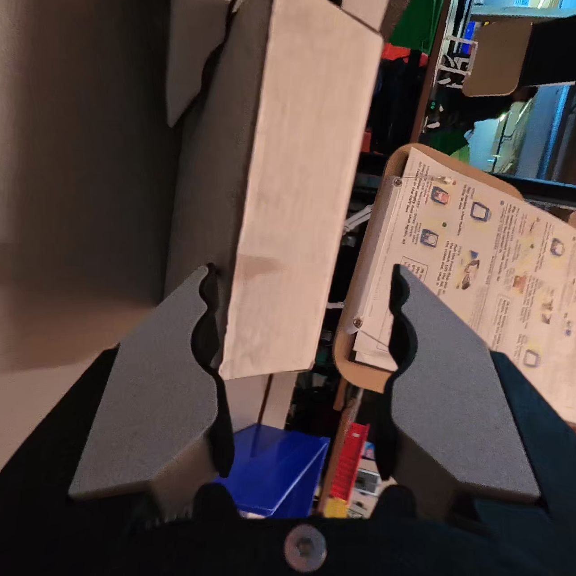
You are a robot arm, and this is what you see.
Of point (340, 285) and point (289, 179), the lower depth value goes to point (289, 179).
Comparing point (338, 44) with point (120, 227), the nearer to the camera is point (338, 44).
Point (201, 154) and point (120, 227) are 5.8 cm apart.
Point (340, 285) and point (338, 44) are 176.1 cm apart.
